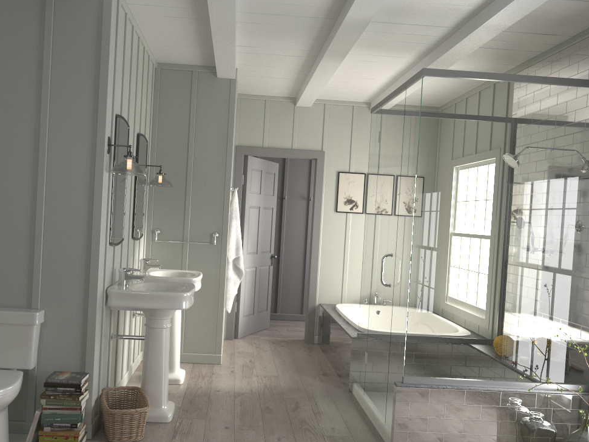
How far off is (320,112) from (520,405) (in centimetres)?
381

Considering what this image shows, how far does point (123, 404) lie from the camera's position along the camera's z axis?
3.53 m

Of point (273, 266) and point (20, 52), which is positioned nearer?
point (20, 52)

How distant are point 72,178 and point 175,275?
5.53 feet

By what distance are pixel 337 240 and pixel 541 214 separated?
2.98m

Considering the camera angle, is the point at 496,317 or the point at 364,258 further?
the point at 364,258

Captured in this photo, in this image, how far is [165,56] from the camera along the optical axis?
4.69m

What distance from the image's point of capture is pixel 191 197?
16.3ft

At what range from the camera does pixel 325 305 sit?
6.04 m

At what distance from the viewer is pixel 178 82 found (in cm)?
495

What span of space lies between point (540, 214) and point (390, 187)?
95cm

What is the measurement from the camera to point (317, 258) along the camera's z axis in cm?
612

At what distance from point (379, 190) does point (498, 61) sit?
5.00 ft

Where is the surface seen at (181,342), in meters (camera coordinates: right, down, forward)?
(-1.06, 1.14, 4.97)

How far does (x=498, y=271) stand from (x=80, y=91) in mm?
2755

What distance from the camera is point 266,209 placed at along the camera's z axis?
21.6ft

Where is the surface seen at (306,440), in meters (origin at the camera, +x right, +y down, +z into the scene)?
(0.08, 1.41, 3.44)

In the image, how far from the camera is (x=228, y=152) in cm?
500

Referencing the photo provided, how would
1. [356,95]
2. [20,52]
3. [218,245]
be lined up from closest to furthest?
[20,52] < [218,245] < [356,95]

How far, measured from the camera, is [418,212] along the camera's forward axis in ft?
10.8

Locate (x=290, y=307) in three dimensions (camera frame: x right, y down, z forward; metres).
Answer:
(-0.05, 1.20, 7.44)

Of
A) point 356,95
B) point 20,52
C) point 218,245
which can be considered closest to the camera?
point 20,52

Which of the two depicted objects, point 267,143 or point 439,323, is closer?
point 439,323
